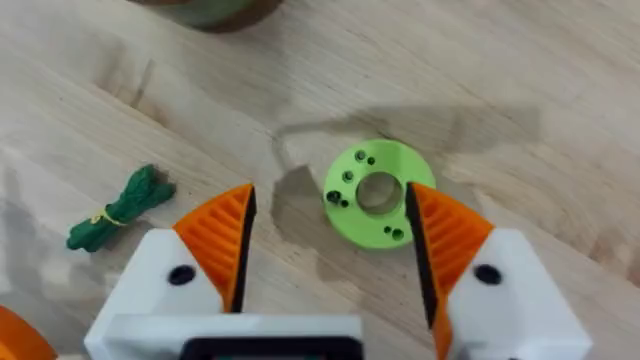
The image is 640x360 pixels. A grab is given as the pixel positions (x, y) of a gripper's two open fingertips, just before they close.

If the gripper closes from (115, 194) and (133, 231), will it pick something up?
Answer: Yes

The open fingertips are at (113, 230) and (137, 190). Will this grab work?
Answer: No

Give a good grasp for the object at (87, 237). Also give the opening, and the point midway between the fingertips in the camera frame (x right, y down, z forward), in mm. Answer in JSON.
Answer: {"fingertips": [[111, 190], [140, 230]], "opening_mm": 43, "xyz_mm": [-175, 32, 322]}

